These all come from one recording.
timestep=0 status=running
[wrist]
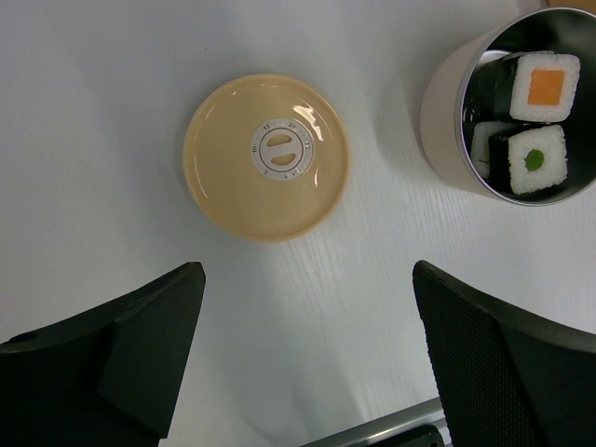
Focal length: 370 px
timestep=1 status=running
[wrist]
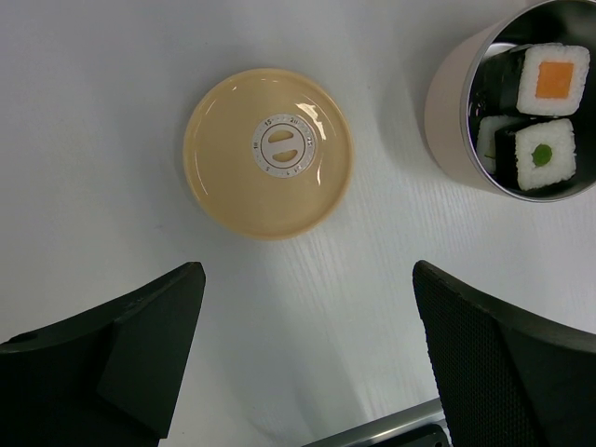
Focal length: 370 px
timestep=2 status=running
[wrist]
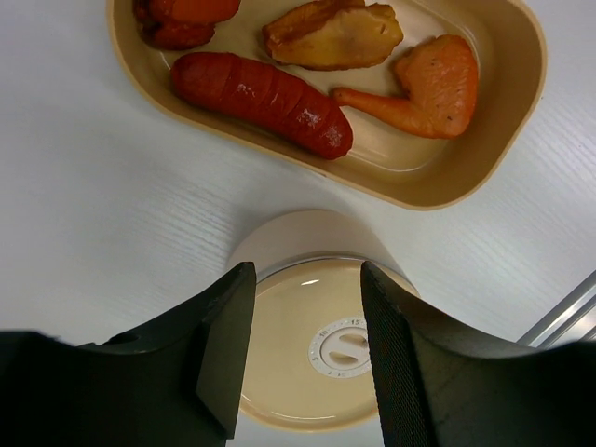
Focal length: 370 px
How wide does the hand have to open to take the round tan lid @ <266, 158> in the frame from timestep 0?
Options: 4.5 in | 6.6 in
4.5 in
